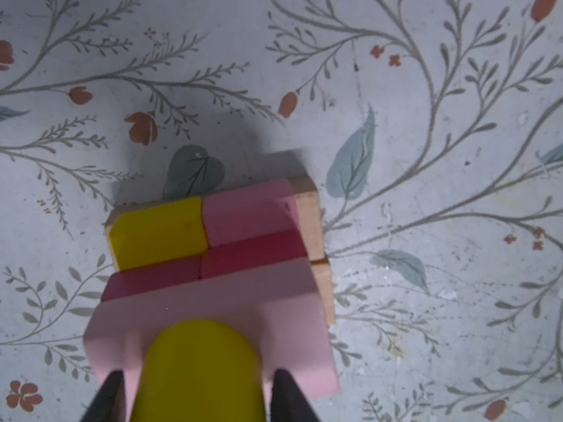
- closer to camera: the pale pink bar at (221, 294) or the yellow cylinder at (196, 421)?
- The yellow cylinder.
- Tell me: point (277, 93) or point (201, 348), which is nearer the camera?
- Point (201, 348).
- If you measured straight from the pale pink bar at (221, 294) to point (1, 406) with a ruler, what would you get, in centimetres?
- 14.7 cm.
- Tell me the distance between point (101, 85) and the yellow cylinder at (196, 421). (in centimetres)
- 10.5 cm.
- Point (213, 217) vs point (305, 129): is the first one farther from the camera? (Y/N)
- N.
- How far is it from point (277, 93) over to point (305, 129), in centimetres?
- 1.6 cm.
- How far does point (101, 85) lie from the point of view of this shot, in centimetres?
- 13.1 cm.
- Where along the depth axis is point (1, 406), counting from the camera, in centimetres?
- 17.4 cm.
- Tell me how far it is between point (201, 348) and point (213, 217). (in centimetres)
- 4.3 cm.
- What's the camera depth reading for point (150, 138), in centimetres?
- 14.0 cm.
